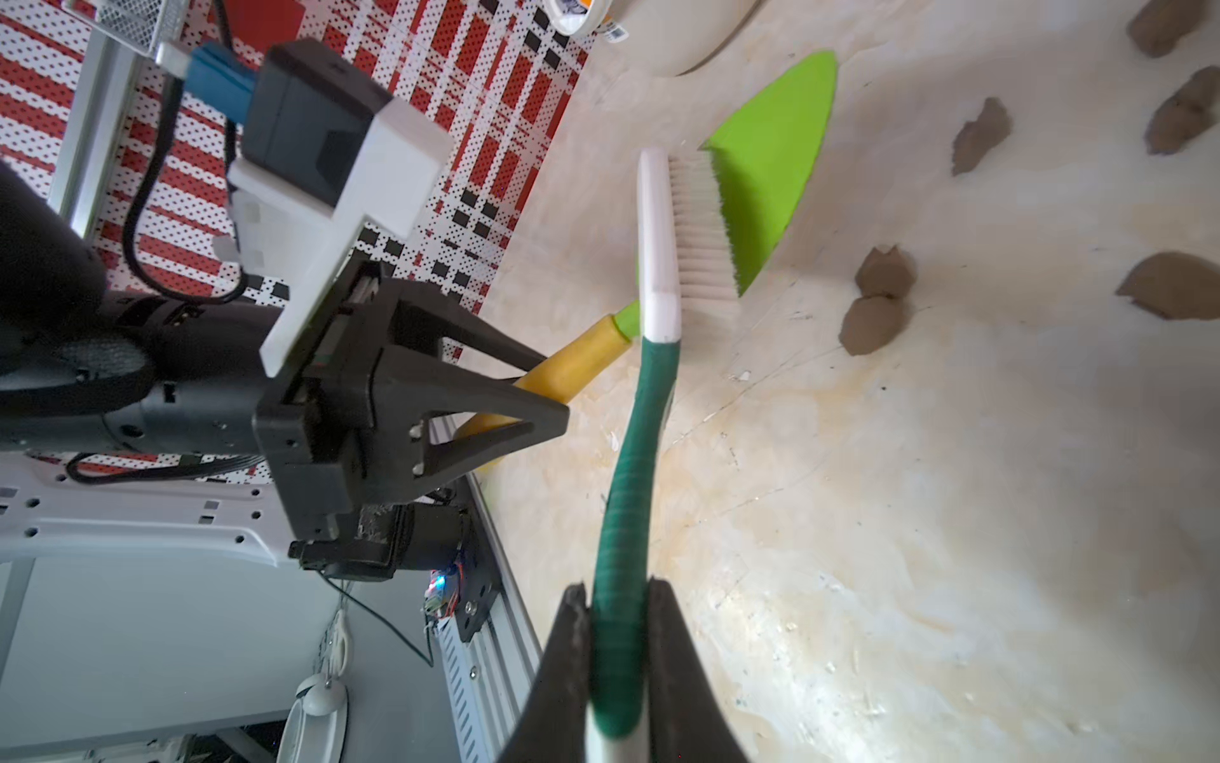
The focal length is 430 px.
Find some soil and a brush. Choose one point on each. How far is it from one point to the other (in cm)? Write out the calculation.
Soil: at (884, 271), depth: about 20.3 cm
Brush: at (630, 461), depth: about 10.0 cm
Difference in the image plane: about 14.1 cm
Depth difference = 20.3 - 10.0 = 10.3 cm
Total distance = sqrt(difference in the image plane^2 + depth difference^2) = sqrt(14.1^2 + 10.3^2) = 17.5 cm
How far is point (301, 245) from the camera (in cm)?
13.5
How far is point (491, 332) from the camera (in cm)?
19.9
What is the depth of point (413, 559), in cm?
41.7
